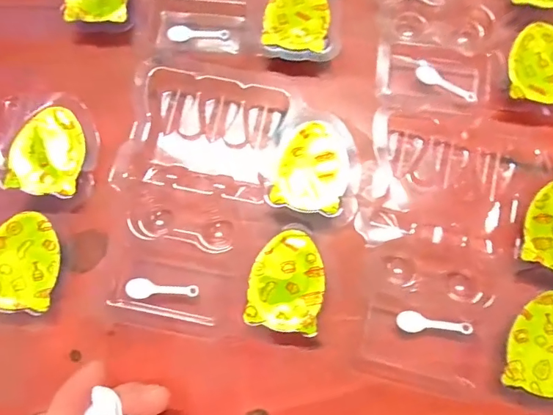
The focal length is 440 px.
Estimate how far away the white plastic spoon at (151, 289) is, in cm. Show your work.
Edge pixels: (124, 288), (199, 288)
Real size across the line of sight ~ 4.1 cm
Apparent size = 199 - 124 = 75 px
Depth = focal length * real size / apparent size = 440 * 4.1 / 75 = 24.1 cm
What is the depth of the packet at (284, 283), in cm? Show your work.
Edge pixels: (284, 230), (284, 333)
Real size across the line of sight ~ 5.6 cm
Apparent size = 333 - 230 = 103 px
Depth = focal length * real size / apparent size = 440 * 5.6 / 103 = 23.9 cm
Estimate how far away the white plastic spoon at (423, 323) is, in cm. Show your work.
Edge pixels: (395, 323), (471, 325)
Real size across the line of sight ~ 4.1 cm
Apparent size = sqrt((471 - 395)**2 + (325 - 323)**2) = 76 px
Depth = focal length * real size / apparent size = 440 * 4.1 / 76 = 23.7 cm
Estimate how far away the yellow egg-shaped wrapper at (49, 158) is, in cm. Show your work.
Edge pixels: (58, 106), (58, 197)
Real size across the line of sight ~ 5.3 cm
Apparent size = 197 - 106 = 91 px
Depth = focal length * real size / apparent size = 440 * 5.3 / 91 = 25.6 cm
